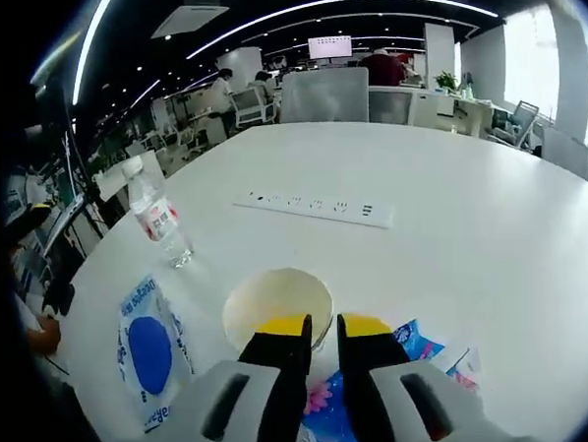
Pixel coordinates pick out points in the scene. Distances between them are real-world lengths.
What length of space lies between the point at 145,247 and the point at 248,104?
2702 mm

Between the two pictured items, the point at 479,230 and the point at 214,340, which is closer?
the point at 214,340

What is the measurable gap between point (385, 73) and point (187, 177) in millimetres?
2425

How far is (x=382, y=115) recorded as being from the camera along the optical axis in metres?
0.968

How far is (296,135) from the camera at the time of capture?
727 mm

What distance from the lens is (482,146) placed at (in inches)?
19.06

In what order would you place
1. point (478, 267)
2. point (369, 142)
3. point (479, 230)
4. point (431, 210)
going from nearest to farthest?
1. point (478, 267)
2. point (479, 230)
3. point (431, 210)
4. point (369, 142)

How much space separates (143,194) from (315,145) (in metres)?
0.504

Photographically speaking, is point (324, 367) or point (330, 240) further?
point (330, 240)

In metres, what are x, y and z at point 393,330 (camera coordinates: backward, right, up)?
(-0.168, 0.095, -0.109)

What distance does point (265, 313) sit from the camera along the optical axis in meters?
0.145

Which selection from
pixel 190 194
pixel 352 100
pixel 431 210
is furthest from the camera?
pixel 352 100

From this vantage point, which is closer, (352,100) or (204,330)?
(204,330)

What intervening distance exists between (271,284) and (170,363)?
17.4cm

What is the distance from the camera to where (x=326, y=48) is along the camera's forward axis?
80.94 inches

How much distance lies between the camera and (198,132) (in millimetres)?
3719

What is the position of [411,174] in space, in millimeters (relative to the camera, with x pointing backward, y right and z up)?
(-382, 246, 99)

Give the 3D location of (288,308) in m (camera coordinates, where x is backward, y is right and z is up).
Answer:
(-0.146, -0.005, -0.065)

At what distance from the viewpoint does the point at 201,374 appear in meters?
0.162

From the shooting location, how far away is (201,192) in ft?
1.622

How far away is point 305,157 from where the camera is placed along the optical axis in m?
0.532

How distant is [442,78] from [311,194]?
319.4cm

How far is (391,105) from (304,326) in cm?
117.4
